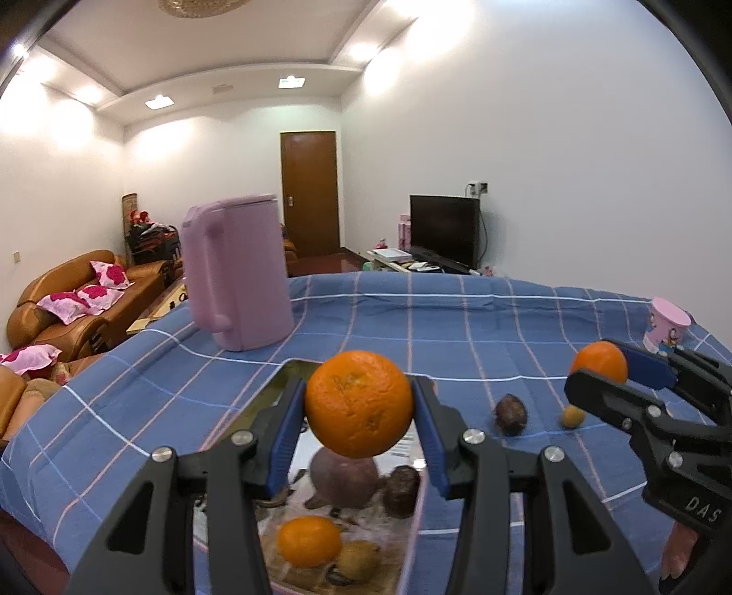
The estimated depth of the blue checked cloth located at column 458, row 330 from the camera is 40.2 cm.
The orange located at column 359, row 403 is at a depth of 9.8 cm.
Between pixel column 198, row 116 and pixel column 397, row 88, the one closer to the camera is pixel column 397, row 88.
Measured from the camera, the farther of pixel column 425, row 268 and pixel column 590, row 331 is pixel column 425, row 268.
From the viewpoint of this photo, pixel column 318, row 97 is 345.4 cm away.
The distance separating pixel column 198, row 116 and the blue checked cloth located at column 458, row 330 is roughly 465.7 cm.
